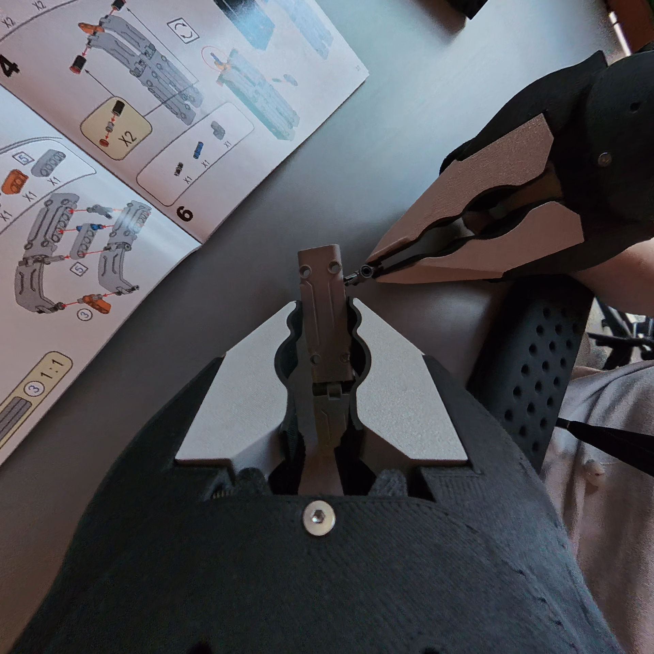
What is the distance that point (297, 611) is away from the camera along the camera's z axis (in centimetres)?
4.0

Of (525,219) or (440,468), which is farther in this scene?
(525,219)

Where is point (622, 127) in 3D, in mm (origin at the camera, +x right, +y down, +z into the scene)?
(132, -89, 123)

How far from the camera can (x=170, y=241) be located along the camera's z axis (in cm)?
12.8

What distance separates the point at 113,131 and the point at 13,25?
0.05 meters

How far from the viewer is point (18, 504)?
108mm

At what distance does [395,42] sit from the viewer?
0.715 ft

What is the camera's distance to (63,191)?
109 millimetres

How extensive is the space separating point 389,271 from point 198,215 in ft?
0.34

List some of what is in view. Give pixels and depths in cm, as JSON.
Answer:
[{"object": "grey table", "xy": [354, 159], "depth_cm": 19.3}, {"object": "small black pin", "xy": [357, 278], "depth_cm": 15.4}]

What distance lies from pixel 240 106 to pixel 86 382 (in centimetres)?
16.2

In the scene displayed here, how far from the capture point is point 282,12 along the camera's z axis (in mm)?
173

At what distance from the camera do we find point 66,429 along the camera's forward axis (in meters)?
0.12

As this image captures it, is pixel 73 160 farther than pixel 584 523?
No

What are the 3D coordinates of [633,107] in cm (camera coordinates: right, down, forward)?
(13.6, -9.8, 12.2)

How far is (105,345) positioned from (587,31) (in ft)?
2.24

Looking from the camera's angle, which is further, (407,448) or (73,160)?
(73,160)

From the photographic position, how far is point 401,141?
214 mm
